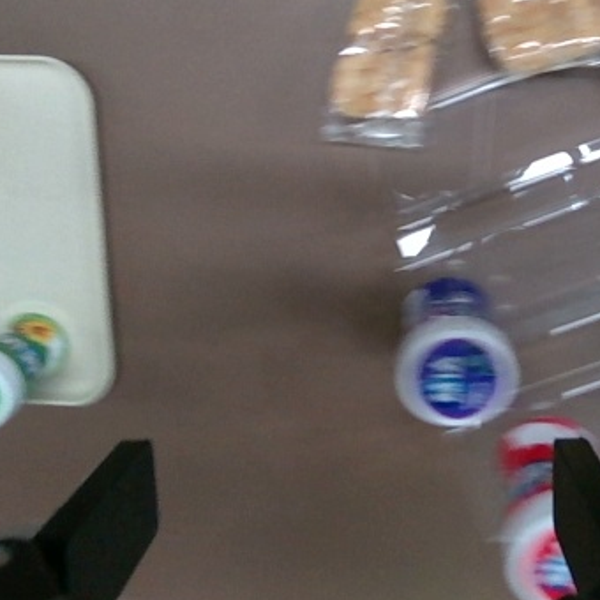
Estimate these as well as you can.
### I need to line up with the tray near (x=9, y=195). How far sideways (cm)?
28.3 to the left

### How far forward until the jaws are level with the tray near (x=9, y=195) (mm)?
349

